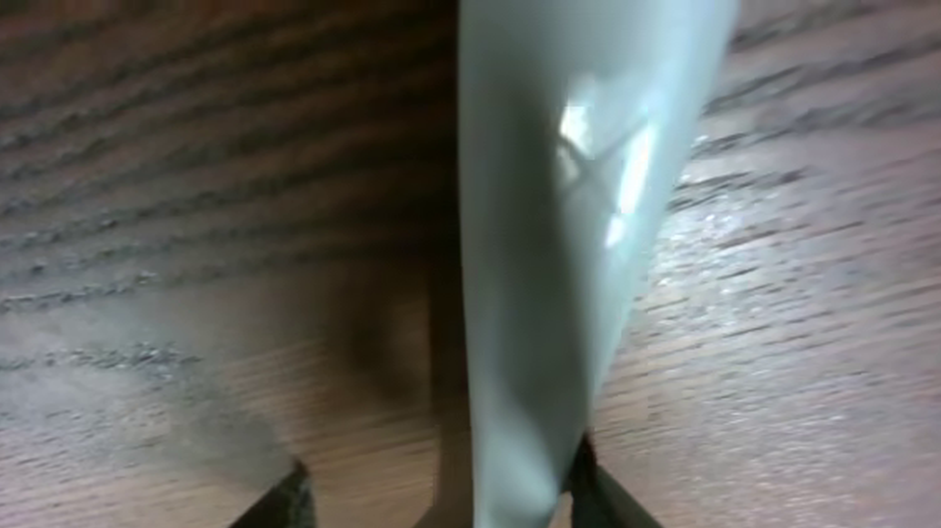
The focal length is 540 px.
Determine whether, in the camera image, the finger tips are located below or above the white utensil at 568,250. below
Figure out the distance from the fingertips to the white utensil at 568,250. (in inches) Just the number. 2
